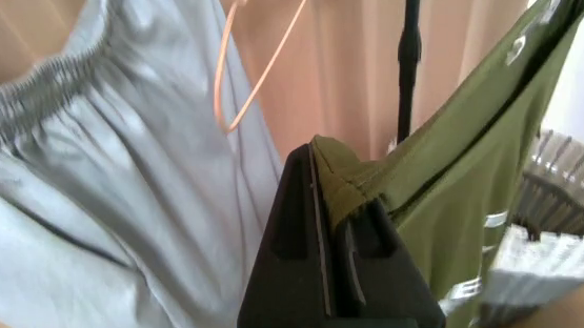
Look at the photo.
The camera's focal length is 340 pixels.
> Let me know the depth of pixel (381, 32). Use cm. Tell me briefly.
Pixel (381, 32) is at a depth of 80.5 cm.
> pixel (385, 138) further from lens than pixel (67, 248)
Reply YES or NO.
YES
> From the camera's viewpoint, is pixel (387, 32) closer in than pixel (188, 2)? Reply YES or NO.
NO
> If I drew a straight line from pixel (67, 248) to pixel (385, 138), how long would it be (cm)? Tell me briefly.
In the real scene, pixel (67, 248) and pixel (385, 138) are separated by 90.1 cm, point to point.
